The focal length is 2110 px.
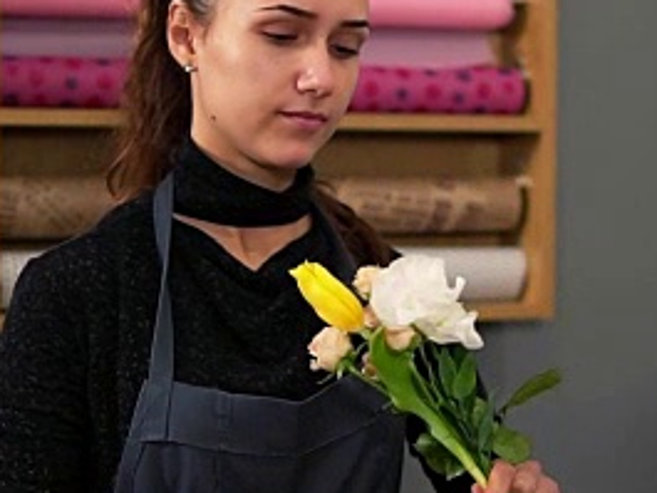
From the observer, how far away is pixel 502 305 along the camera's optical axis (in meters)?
3.22

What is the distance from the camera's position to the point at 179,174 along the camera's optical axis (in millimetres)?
2106

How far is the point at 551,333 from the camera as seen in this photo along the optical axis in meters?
3.38

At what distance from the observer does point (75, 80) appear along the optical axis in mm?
2981

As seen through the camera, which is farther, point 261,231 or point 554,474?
point 554,474

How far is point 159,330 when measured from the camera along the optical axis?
2.03 meters

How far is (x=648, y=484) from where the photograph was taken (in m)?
3.45

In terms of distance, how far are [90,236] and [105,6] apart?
38.3 inches

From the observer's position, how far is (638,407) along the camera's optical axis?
11.3 feet

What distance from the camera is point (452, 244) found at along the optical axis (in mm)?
3320

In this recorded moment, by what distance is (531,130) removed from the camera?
3227 millimetres

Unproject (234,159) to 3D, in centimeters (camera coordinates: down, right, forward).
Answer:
(-9, -9, 208)

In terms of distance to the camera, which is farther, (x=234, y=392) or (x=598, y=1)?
(x=598, y=1)

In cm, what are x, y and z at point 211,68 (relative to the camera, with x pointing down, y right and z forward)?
(-17, -11, 205)

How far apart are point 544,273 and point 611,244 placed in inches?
8.6

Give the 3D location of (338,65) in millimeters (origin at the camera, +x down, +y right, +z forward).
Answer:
(-172, 9, 2013)

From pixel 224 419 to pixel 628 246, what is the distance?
1.52m

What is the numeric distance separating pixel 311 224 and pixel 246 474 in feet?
0.93

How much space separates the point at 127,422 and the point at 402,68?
1.31m

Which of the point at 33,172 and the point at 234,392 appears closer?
the point at 234,392

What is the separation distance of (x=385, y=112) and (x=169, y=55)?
1.00m
